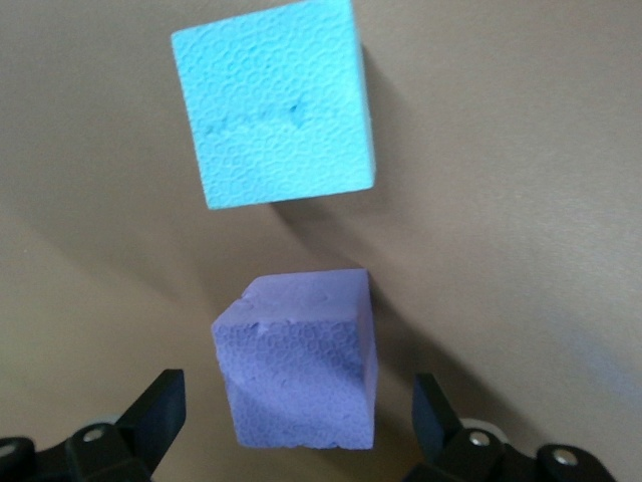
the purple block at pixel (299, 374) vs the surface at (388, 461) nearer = purple block at pixel (299, 374)
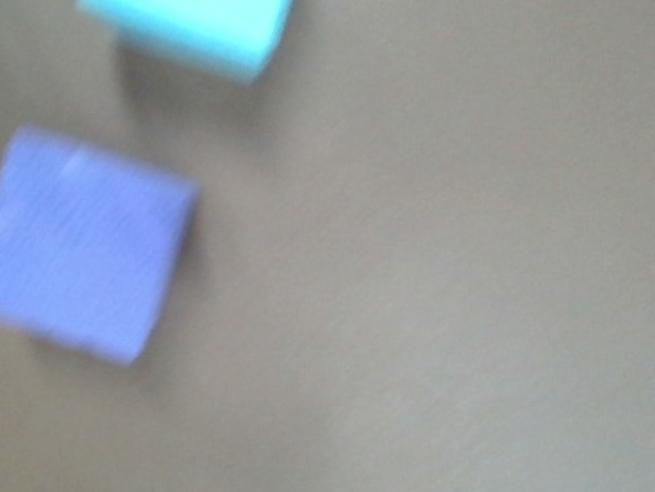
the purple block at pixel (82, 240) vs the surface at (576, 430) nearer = purple block at pixel (82, 240)
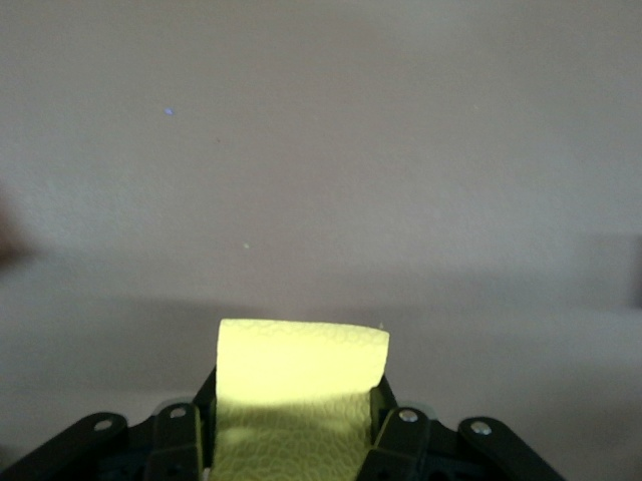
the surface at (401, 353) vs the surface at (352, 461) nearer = surface at (352, 461)
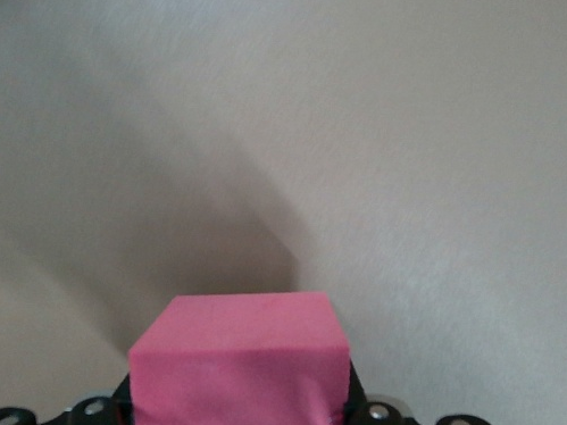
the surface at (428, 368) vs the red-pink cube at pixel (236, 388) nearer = red-pink cube at pixel (236, 388)
